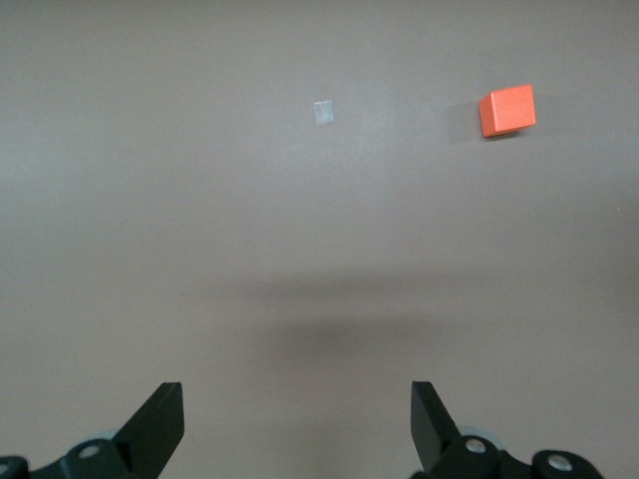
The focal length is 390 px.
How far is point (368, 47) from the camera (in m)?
0.518
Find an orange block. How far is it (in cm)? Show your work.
Location: (506, 110)
Opposite edges: (503, 89), (511, 131)
Size in pixels = sqrt((511 - 503)**2 + (131 - 89)**2) = 43 px
Actual size ~ 5.2 cm
Depth = focal length * actual size / size in pixels = 390 * 5.2 / 43 = 47.2 cm
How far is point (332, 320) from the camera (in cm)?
57.4
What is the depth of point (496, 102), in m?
0.477
